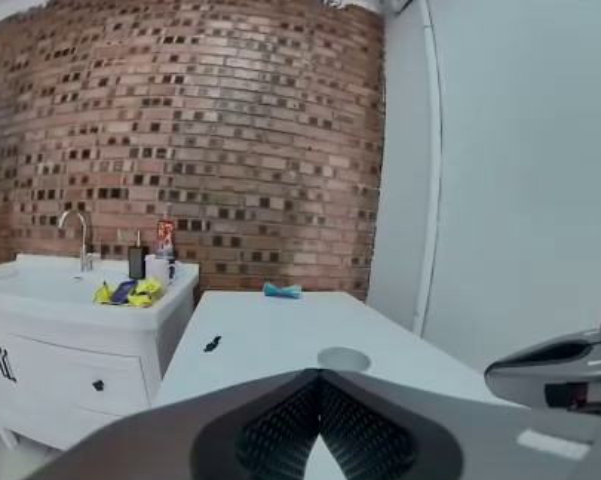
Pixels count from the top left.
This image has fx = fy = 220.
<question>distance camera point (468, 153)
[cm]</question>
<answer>60.1</answer>
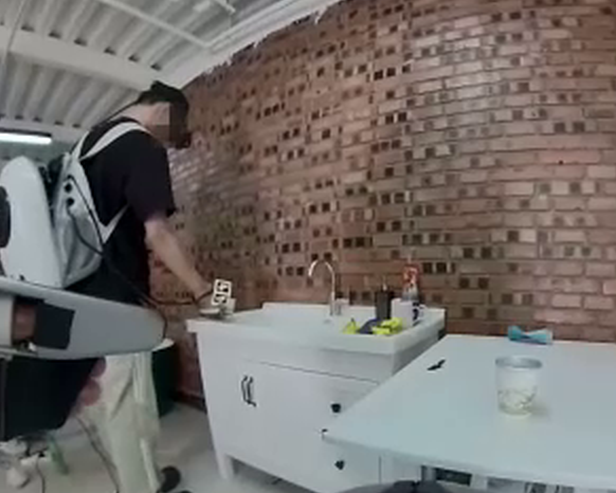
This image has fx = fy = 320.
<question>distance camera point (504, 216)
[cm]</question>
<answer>105.4</answer>
